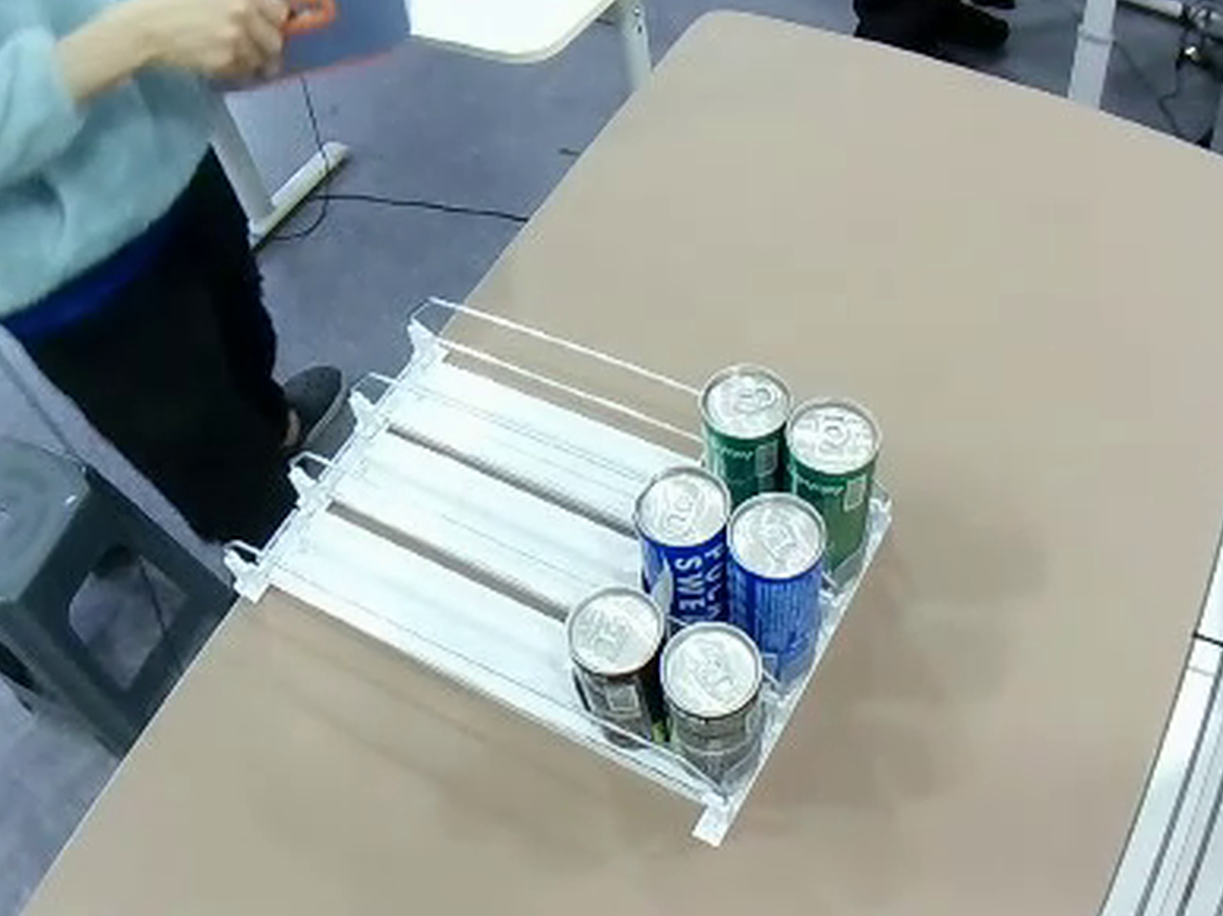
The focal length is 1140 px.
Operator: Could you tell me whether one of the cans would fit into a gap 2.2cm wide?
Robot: no
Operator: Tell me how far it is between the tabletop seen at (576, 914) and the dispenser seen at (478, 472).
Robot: 31.9cm
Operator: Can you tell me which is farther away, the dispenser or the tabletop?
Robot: the dispenser
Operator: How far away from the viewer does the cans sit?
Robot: 56.9cm
